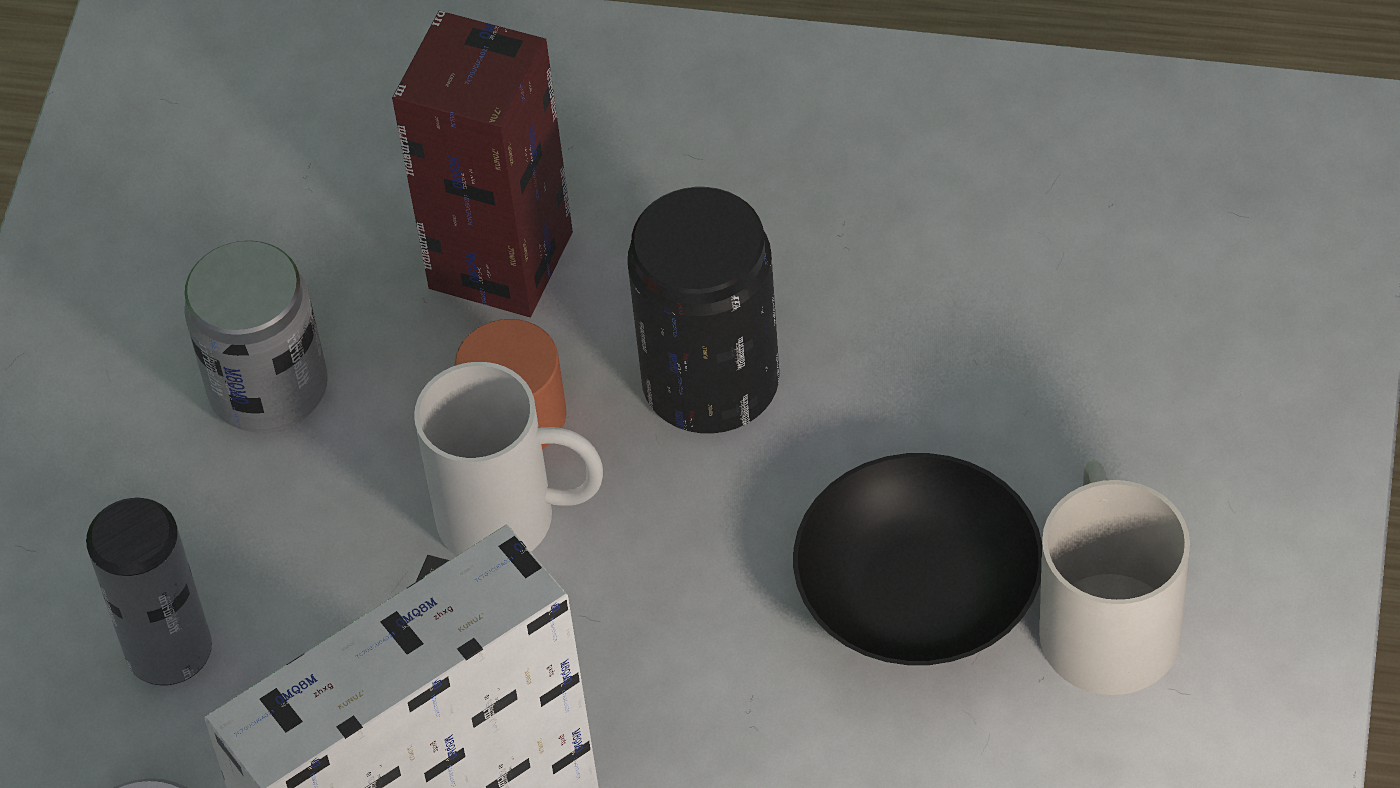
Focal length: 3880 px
The jar at 255,336 appears at a camera distance of 235 centimetres.
The straight-line distance between the can at 149,590 and the mug at 1114,563 is 57 centimetres.
The mug at 1114,563 is at a depth of 233 centimetres.
Pixel 291,90 sits 259 centimetres from the camera.
The can at 149,590 lies at roughly 225 centimetres from the camera.
